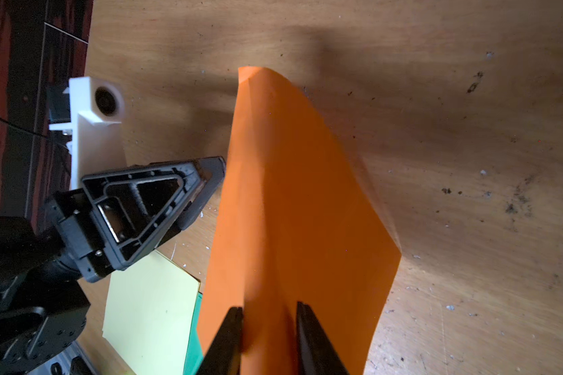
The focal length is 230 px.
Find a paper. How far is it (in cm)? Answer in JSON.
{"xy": [152, 291], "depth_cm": 33.2}
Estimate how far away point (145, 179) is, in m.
0.164
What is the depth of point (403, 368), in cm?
17.4
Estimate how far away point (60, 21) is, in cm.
44.8
